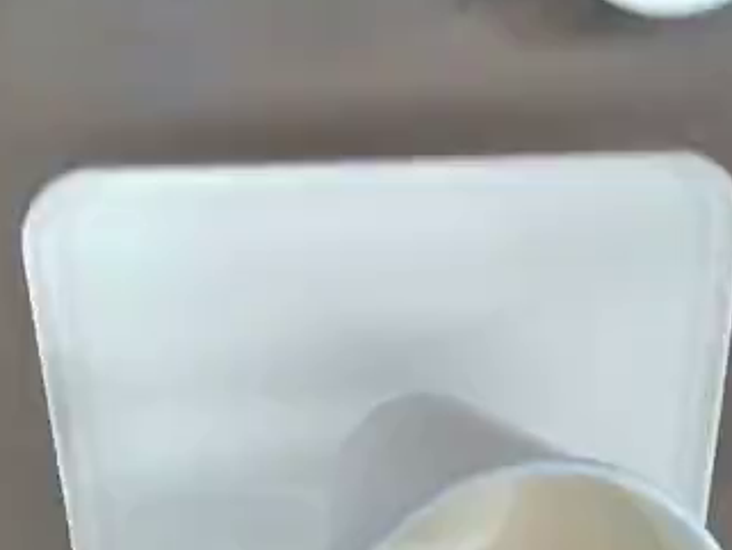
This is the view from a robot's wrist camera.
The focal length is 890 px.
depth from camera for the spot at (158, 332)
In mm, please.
387 mm

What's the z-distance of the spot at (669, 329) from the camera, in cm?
39.7 cm

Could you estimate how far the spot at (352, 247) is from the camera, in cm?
38.1 cm

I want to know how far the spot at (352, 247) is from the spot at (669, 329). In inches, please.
5.9 in

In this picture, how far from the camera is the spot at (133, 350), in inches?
15.3 in

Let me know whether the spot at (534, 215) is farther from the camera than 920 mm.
Nope

